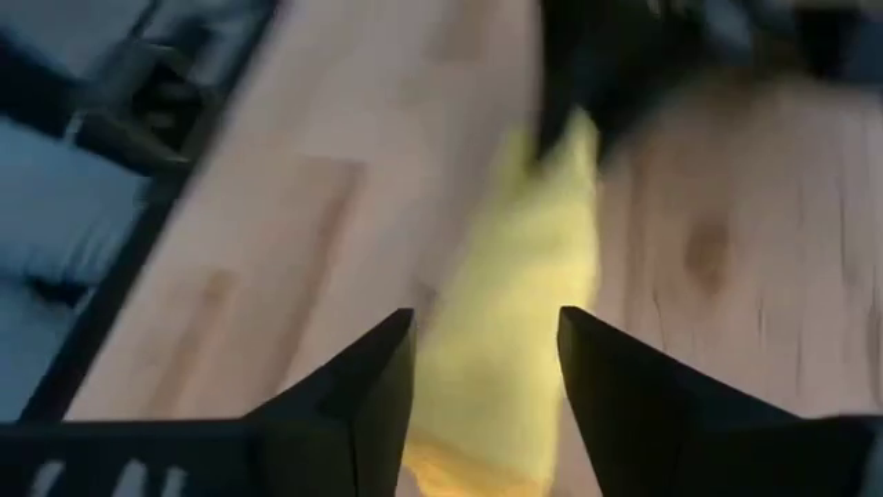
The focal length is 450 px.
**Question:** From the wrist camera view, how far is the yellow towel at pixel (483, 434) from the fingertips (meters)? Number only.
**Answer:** 0.066

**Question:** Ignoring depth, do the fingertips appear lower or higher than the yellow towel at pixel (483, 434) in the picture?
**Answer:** higher

